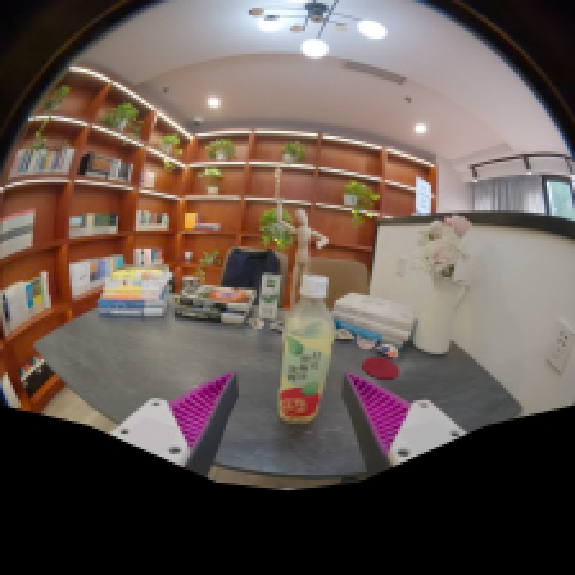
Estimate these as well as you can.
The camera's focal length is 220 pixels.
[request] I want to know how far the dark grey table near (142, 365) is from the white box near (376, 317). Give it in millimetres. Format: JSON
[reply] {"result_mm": 581}
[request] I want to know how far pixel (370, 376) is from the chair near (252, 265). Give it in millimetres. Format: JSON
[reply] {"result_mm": 992}
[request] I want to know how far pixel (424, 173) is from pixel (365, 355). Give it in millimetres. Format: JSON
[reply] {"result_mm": 2954}
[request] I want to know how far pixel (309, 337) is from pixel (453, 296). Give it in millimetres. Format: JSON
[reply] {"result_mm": 473}
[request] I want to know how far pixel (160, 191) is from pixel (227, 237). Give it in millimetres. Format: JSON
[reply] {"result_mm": 1063}
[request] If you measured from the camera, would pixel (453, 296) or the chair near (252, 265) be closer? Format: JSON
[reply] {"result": "pixel (453, 296)"}
